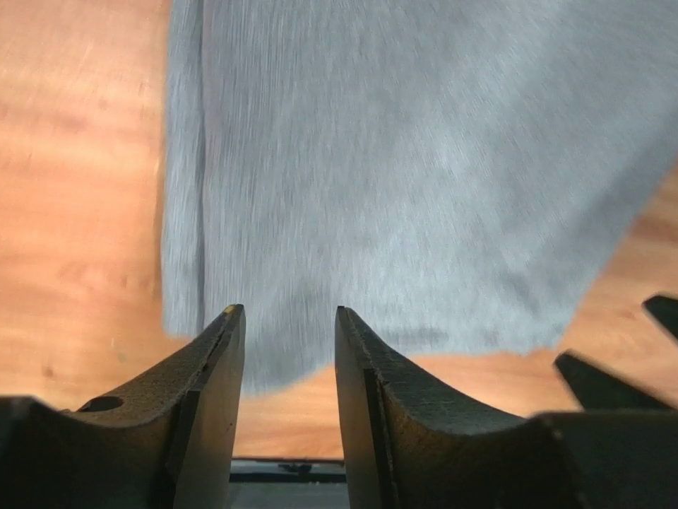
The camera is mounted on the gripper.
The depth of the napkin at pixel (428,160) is 23 cm.
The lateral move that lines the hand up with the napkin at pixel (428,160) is 7 cm to the right.
